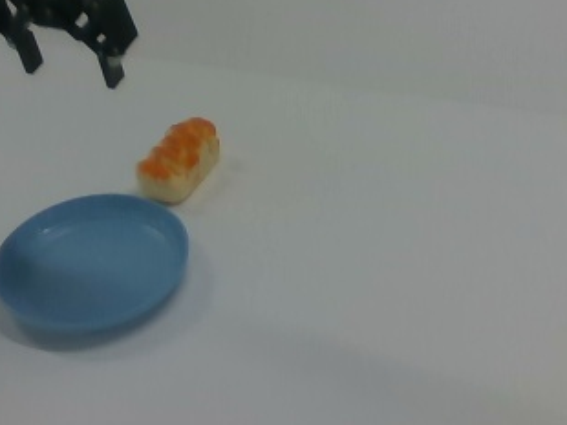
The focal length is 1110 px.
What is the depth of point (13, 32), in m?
1.00
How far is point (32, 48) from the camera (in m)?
1.03
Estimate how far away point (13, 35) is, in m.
1.01
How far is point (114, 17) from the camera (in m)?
0.94
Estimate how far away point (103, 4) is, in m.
0.92
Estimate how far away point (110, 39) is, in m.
0.94
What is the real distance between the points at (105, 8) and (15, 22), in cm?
10.3
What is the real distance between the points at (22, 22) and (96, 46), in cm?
7.2
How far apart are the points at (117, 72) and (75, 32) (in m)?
0.06
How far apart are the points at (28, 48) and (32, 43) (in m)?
0.007
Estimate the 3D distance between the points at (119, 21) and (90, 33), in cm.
3.1
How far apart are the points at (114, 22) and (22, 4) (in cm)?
8.5
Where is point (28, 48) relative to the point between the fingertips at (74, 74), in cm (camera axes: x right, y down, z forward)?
-4.3, -2.4, 0.5
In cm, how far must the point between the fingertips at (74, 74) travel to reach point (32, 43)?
5.0
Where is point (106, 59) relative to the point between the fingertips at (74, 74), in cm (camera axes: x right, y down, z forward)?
3.3, -1.1, -4.7
